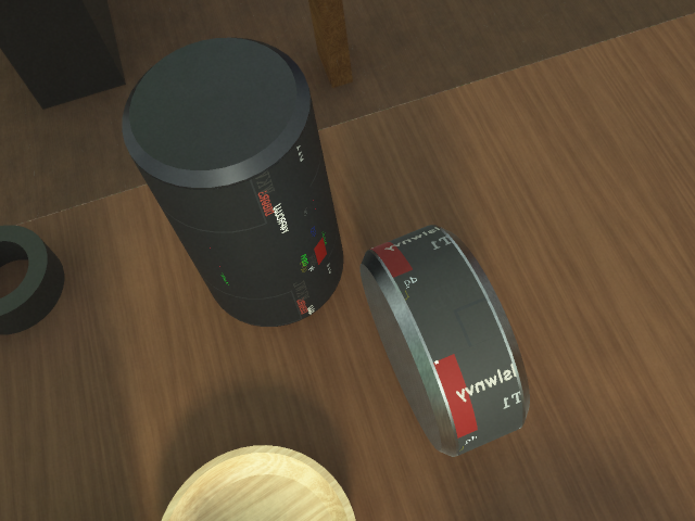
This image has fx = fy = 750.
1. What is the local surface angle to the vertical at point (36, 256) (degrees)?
90 deg
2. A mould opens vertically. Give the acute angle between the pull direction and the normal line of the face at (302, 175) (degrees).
90 deg
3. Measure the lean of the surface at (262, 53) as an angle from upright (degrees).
90 deg
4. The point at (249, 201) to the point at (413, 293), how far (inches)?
2.5 in
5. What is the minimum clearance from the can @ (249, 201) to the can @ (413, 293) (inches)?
0.7 in
